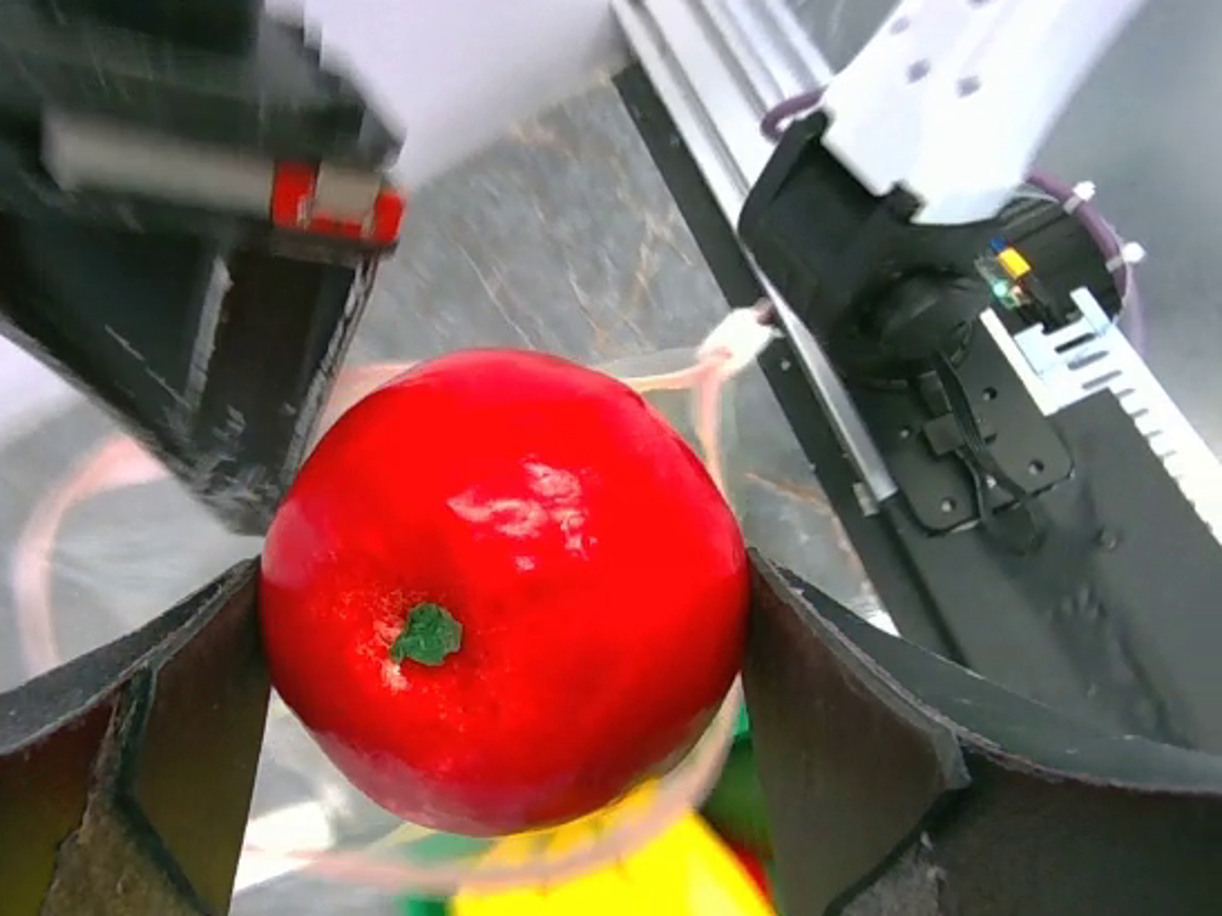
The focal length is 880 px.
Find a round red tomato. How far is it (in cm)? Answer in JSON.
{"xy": [503, 595], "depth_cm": 11.4}
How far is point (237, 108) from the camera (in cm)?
11.6
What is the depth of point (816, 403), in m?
0.451
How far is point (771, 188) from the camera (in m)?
0.338
